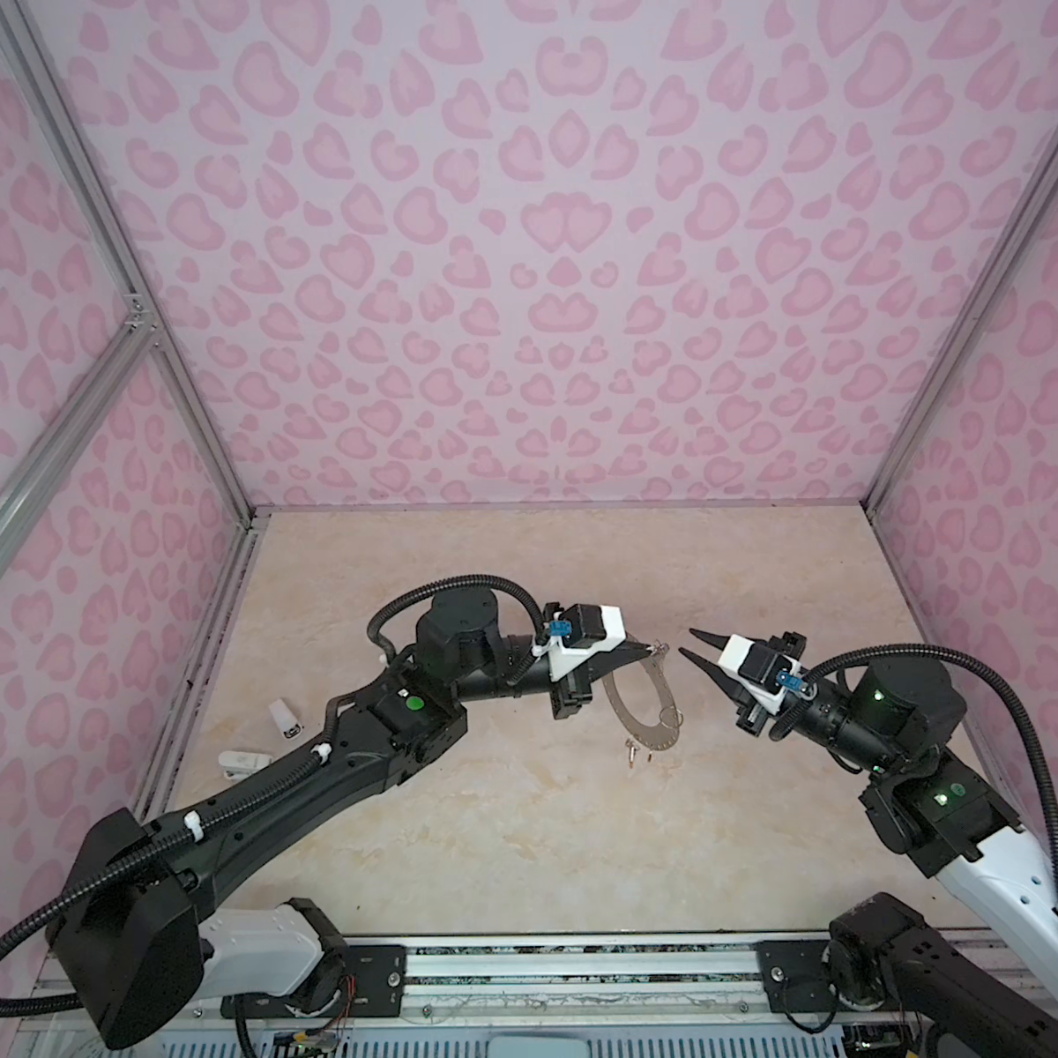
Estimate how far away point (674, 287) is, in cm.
95.5
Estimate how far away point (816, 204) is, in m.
0.874
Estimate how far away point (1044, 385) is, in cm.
87.6
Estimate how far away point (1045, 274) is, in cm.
86.4
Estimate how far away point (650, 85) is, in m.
0.781
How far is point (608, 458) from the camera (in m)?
1.191
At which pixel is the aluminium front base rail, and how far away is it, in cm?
(650, 980), 76.3 cm
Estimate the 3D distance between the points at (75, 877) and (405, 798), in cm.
48.9
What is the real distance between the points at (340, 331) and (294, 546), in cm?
39.9
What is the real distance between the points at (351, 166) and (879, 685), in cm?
84.3
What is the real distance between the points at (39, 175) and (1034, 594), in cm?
136.3
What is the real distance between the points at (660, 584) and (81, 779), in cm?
87.5
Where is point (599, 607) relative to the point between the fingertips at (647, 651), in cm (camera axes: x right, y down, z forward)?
-5.9, -4.9, -9.6
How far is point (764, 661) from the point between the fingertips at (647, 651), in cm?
14.4
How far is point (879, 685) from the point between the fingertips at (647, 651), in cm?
20.8
